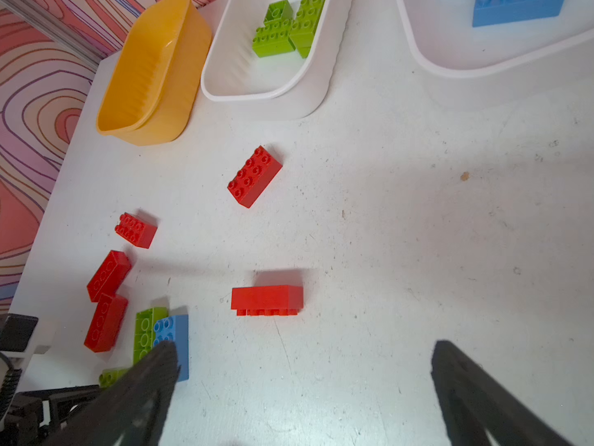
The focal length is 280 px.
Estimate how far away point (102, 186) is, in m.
0.514
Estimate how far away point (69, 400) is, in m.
0.276
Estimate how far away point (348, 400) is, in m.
0.224
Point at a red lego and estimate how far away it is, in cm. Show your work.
Position in the image: (260, 170)
Endpoints: (236, 199), (271, 155)
Size in pixels = sqrt((271 - 236)^2 + (199 - 155)^2) = 56 px
Physical size: about 6.1 cm
Distance = focal length * physical size / size in pixels = 280 * 6.1 / 56 = 30.5 cm
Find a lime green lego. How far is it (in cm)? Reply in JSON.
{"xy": [151, 315], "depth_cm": 33.1}
